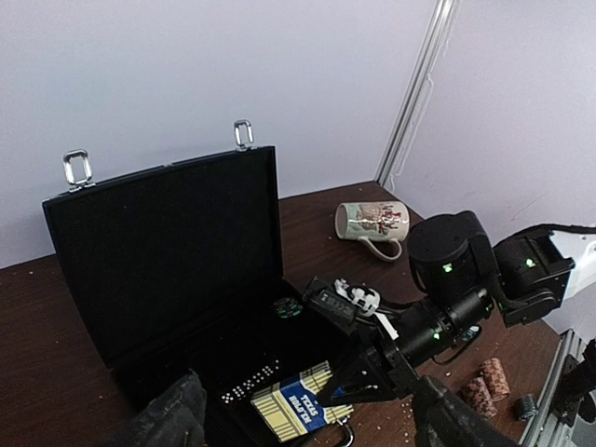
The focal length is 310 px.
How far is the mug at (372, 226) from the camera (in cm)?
64.5
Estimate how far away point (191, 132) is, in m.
0.506
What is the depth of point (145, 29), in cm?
35.0
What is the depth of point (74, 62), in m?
0.312
